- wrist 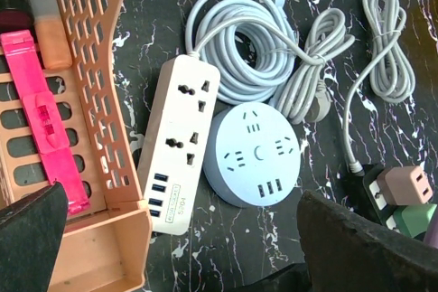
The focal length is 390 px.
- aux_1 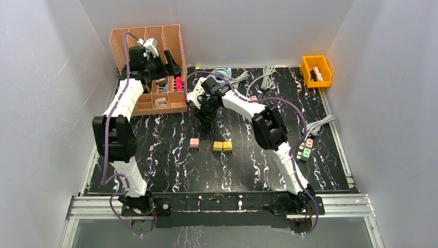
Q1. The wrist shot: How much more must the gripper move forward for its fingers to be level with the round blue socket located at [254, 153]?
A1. Approximately 16.5 centimeters.

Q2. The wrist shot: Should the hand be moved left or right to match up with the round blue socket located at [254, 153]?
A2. Easy: right.

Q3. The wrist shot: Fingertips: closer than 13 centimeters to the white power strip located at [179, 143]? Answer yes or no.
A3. no

